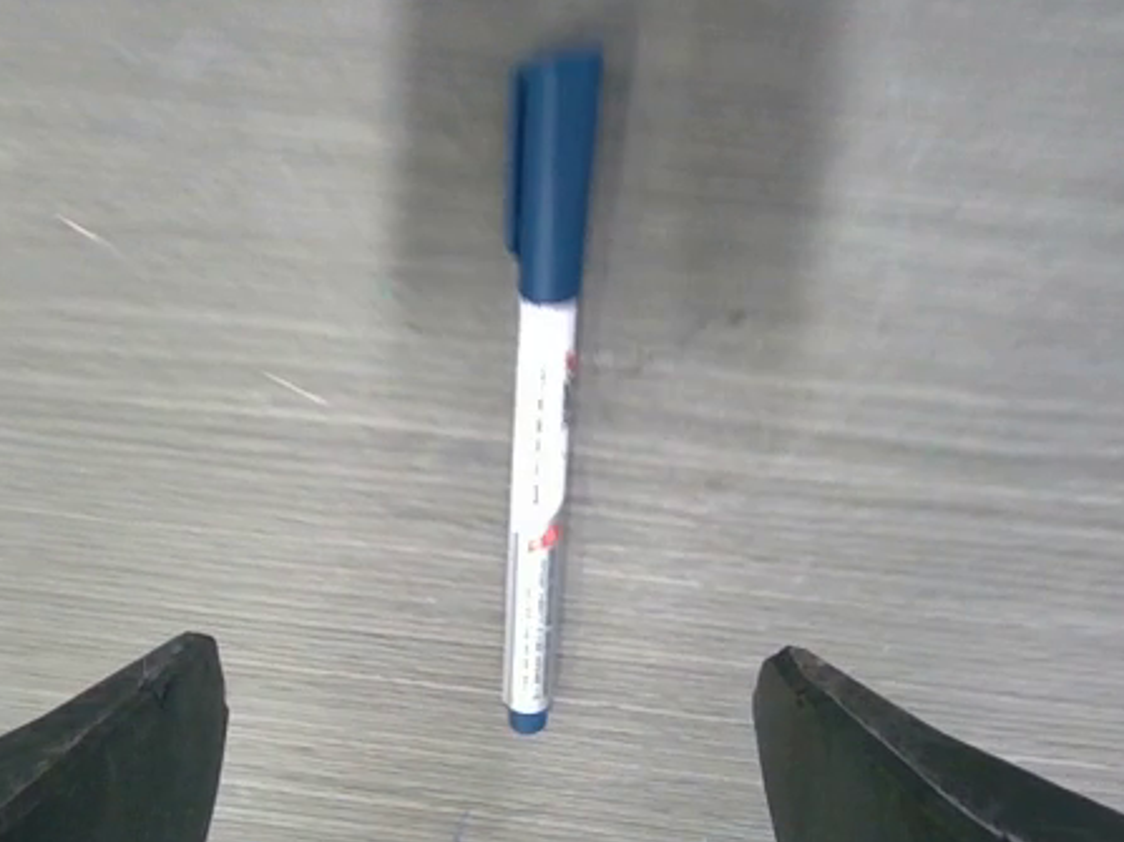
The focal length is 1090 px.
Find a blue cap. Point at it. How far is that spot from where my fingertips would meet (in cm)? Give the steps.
Where the fingertips would meet: pixel (487, 666), depth ≈ 14.9 cm
Blue cap: pixel (564, 74), depth ≈ 17.5 cm
Ahead = object depth - fingertip depth = 17.5 - 14.9 = 2.6 cm
Right of the fingertips ≈ 1.2 cm
Down from the fingertips ≈ -9.2 cm
Straight-line distance = √(ahead² + right² + down²) = √(2.6² + 1.2² + (-9.2)²) = 9.6 cm
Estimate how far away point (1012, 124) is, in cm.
17.5
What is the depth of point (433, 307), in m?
0.202
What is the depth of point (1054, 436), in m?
0.204
